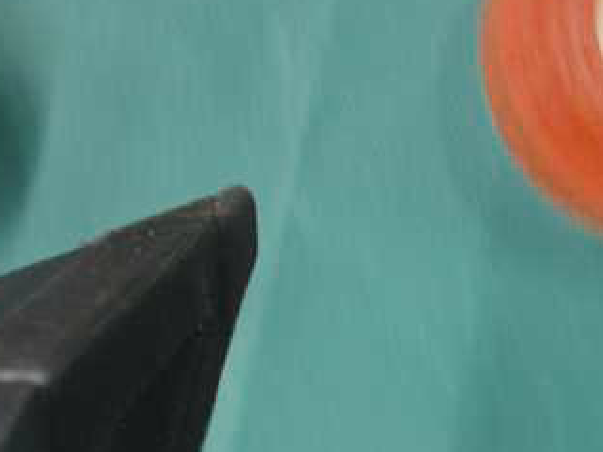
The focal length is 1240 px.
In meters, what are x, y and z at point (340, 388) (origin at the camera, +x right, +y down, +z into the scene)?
(0.007, 0.030, 0.234)

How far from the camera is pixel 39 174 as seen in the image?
9.28 inches

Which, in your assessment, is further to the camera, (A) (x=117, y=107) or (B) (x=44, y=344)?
(A) (x=117, y=107)

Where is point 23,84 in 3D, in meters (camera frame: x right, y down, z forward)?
(-0.052, -0.027, 0.237)

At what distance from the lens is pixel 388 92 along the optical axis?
24.0 centimetres

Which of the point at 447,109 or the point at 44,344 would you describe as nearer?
the point at 44,344

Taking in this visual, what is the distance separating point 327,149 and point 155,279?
0.412 ft

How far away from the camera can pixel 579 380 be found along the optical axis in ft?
0.77

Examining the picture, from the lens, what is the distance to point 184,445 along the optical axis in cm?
13.0

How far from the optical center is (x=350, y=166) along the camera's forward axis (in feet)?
0.78

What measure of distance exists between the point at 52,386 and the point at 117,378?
0.01m

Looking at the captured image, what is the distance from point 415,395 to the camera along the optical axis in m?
0.23

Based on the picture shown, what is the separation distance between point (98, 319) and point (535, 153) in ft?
0.44

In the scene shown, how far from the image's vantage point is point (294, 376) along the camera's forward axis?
234mm

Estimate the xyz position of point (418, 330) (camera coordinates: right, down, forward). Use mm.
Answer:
(22, 20, 235)

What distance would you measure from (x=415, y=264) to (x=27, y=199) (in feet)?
0.24

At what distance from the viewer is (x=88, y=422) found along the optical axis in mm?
100

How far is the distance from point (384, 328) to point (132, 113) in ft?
0.21

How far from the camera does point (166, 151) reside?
0.24 meters

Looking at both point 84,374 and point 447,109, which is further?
point 447,109

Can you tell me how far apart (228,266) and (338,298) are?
95mm
